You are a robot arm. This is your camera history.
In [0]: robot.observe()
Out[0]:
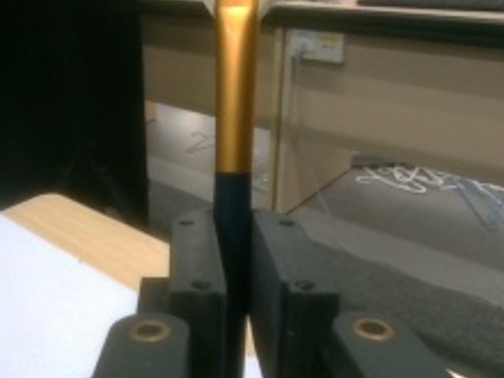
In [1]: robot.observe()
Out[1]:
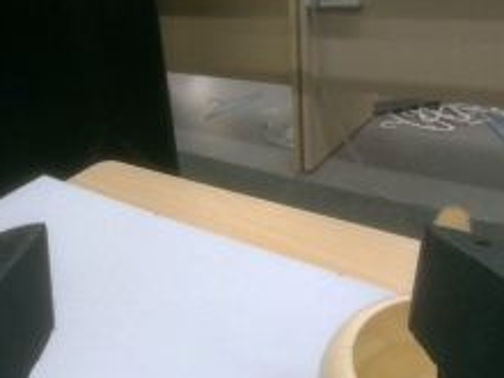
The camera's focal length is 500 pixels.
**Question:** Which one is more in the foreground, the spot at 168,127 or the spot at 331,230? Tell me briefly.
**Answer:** The spot at 331,230 is closer.

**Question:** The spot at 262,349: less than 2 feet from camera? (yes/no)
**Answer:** yes

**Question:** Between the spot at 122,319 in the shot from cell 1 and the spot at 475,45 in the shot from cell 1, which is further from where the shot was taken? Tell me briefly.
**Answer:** The spot at 475,45 in the shot from cell 1.

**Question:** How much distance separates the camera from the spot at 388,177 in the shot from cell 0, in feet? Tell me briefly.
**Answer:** The camera is 7 feet from the spot at 388,177 in the shot from cell 0.

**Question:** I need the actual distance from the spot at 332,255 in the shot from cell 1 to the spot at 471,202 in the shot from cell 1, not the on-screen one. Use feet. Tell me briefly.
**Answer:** About 5 feet apart.

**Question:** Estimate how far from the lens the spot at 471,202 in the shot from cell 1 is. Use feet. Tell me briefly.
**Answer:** I'd estimate 6 feet.

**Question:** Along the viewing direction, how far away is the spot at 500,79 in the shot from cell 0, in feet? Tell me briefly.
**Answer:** Approximately 4 feet.

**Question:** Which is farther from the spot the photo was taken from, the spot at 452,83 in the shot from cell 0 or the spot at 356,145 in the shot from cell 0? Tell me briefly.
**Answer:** The spot at 356,145 in the shot from cell 0 is deeper.

